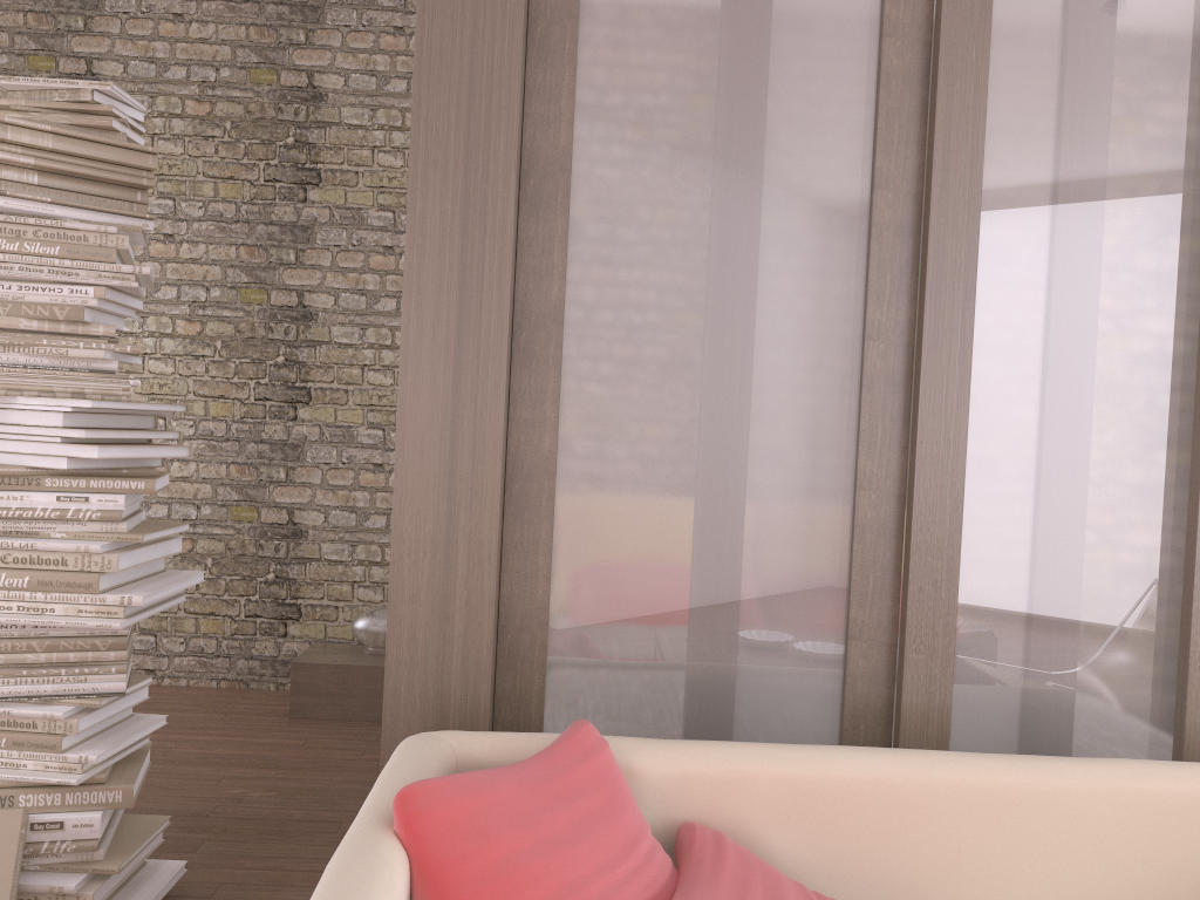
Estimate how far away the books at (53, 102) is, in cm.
262.2
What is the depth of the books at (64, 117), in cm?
262.7
